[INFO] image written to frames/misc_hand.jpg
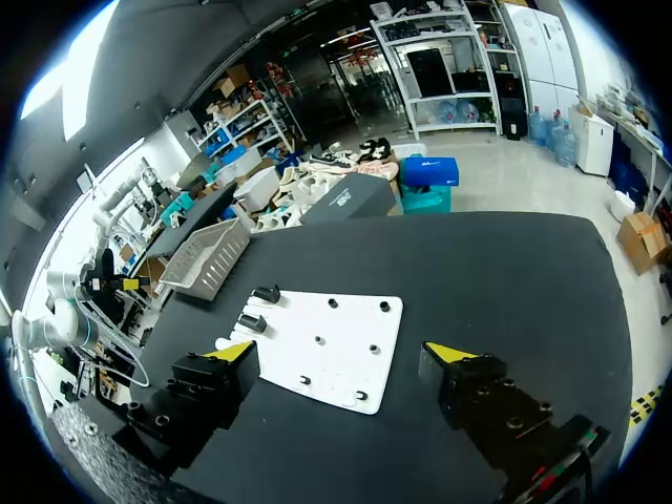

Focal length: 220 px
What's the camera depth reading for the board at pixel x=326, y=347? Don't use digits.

Eleven inches

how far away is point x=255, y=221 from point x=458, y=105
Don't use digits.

One hundred nine inches

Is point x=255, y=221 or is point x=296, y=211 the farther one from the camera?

Point x=255, y=221

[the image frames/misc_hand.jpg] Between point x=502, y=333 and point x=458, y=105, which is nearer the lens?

Point x=502, y=333

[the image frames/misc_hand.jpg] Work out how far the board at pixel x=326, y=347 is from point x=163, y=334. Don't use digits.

Twenty-three inches

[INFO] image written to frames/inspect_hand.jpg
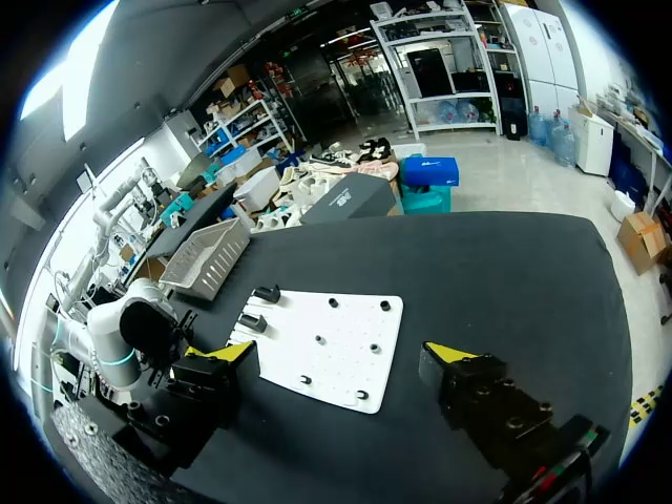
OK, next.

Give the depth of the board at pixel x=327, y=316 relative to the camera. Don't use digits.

Thirteen inches

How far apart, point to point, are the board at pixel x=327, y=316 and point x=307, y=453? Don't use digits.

Eight inches

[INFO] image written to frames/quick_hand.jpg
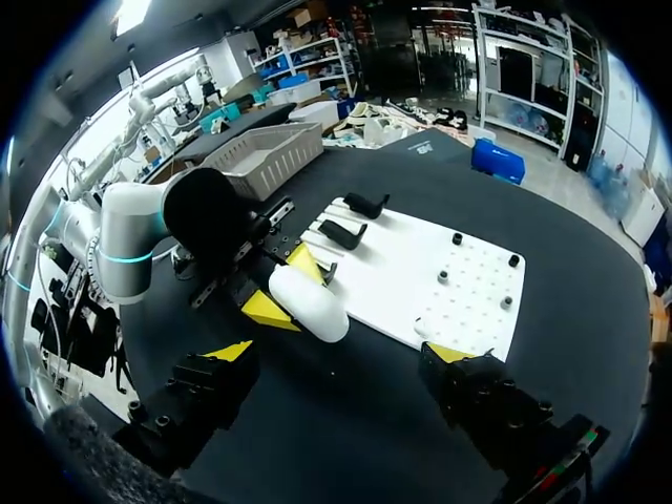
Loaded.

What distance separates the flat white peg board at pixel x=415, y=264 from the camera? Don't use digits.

Ten inches

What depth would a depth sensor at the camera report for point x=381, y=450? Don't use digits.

Six inches

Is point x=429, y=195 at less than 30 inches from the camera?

Yes

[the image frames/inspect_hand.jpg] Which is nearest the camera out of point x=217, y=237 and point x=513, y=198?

Point x=217, y=237

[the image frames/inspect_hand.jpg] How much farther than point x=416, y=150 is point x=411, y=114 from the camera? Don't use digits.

Thirty-eight inches

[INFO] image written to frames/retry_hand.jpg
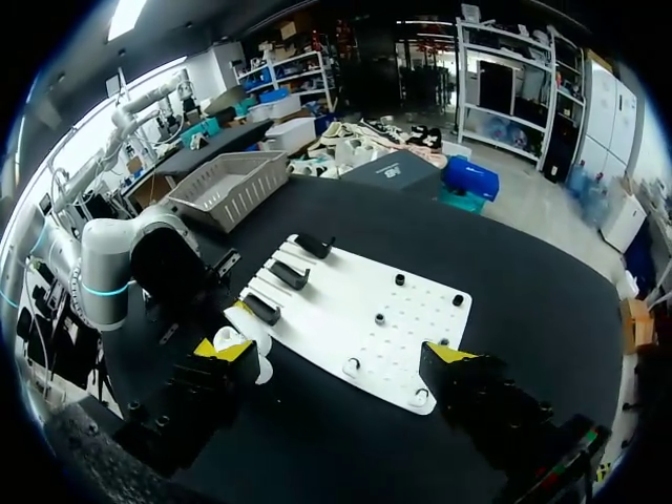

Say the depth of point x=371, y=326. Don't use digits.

Ten inches

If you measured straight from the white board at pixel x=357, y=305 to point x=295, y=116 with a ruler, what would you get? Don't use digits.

One hundred nine inches

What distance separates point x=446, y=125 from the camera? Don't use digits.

One hundred five inches

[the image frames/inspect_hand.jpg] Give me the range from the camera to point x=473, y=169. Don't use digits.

Sixty-six inches

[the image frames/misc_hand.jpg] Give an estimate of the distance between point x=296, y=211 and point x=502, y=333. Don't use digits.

Thirty-nine inches

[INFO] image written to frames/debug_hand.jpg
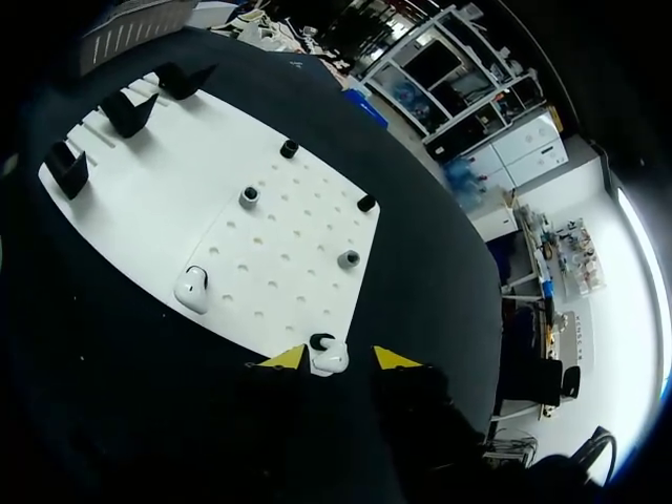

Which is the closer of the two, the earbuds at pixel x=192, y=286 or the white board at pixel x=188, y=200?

The earbuds

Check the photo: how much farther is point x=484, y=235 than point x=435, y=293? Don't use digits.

Eighty inches

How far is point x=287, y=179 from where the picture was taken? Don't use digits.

Six inches

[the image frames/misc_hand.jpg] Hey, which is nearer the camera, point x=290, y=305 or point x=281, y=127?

Point x=290, y=305

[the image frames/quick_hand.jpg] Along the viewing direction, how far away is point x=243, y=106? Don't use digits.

One hundred eight inches

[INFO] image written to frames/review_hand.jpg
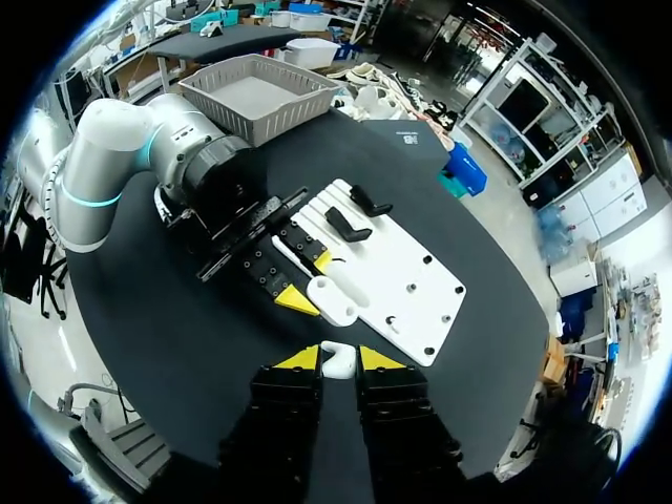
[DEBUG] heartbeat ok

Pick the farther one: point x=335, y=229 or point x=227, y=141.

Point x=335, y=229

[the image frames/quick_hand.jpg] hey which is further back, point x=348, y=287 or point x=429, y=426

Point x=348, y=287

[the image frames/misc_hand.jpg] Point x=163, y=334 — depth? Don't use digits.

Twenty inches

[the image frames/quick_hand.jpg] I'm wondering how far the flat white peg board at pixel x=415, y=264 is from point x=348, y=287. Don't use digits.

Three inches

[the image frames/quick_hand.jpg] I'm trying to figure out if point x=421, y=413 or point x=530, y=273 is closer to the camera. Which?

Point x=421, y=413

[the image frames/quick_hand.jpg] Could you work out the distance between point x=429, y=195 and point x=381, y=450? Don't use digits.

Fourteen inches

